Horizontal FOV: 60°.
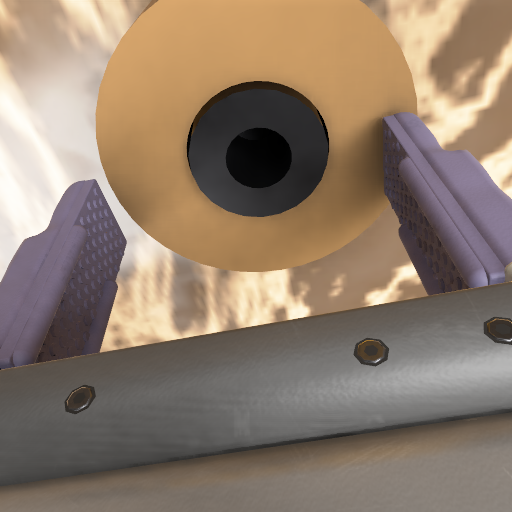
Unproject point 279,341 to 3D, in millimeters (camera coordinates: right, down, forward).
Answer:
(4, 13, 66)

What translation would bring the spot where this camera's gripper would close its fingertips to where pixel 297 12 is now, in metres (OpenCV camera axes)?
(0.016, -0.043, -0.030)

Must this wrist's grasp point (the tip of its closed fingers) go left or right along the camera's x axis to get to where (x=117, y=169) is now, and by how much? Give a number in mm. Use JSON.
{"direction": "left", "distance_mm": 43}

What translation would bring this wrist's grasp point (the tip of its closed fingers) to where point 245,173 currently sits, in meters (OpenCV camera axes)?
(0.001, -0.005, 0.007)

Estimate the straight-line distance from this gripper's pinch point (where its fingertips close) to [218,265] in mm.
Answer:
41

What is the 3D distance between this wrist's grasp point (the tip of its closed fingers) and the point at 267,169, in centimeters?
1.5

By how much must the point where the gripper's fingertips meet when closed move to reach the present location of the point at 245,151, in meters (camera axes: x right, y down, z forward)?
(0.000, -0.016, 0.021)

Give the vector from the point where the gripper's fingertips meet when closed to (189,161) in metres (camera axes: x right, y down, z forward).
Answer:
(-0.019, -0.008, 0.000)

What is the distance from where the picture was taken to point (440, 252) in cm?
10.6

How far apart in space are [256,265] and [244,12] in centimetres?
9.2

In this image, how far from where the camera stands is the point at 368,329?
64 mm

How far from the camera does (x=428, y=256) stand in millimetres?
116

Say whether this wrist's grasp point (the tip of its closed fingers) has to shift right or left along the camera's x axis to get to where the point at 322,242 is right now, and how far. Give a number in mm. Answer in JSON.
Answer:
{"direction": "right", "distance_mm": 30}

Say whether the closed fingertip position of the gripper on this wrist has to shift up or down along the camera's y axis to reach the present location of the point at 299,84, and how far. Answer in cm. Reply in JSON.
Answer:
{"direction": "up", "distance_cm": 2.8}

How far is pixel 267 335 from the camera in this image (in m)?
0.067

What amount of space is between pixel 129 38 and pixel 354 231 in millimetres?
101

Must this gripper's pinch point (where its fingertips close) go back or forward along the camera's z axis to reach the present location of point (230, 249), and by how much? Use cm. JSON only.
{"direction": "forward", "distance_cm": 2.2}

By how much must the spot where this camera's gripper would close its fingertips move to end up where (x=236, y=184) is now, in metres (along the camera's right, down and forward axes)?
(-0.002, 0.000, -0.001)

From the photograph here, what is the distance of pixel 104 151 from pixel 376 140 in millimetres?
90

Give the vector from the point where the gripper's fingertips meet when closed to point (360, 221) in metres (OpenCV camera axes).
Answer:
(0.044, 0.011, 0.016)
